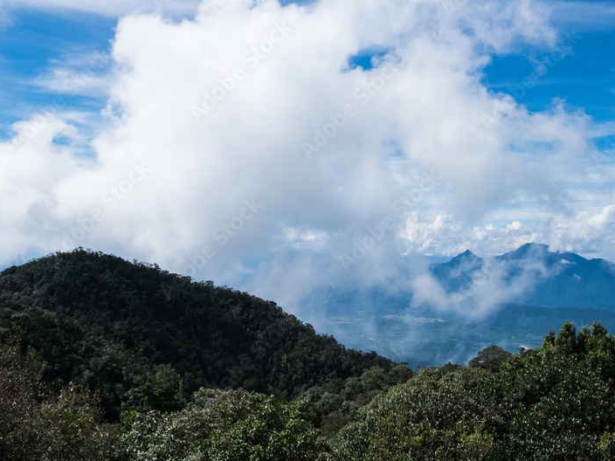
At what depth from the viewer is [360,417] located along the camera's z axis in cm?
3333

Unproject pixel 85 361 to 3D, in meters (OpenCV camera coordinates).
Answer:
(-31.03, 18.32, 57.69)

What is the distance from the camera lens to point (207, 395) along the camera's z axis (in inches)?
1073

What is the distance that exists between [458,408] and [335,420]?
31.6 meters

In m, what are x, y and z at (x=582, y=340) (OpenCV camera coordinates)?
(20.93, 8.54, 33.16)

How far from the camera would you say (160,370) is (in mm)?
66778

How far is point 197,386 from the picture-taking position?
73073mm

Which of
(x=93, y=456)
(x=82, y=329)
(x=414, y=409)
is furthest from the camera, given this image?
(x=82, y=329)

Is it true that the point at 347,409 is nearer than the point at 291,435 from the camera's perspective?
No

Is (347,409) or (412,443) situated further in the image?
(347,409)

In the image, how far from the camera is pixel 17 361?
22373 millimetres

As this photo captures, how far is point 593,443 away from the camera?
601 inches

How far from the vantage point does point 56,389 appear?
46649 mm

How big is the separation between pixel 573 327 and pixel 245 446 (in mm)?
30779

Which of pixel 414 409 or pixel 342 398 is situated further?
pixel 342 398

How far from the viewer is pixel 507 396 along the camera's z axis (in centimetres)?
2154

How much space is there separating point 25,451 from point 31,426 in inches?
53.5

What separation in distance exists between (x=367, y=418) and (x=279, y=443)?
9208 mm

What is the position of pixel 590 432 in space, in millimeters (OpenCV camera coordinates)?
(12713, 9179, 19427)

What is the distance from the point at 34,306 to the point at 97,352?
22.6 meters

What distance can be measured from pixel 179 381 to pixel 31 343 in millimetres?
20290

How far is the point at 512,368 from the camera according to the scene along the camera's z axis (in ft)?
94.5

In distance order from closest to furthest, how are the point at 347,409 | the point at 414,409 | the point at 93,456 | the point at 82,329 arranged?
the point at 93,456
the point at 414,409
the point at 347,409
the point at 82,329
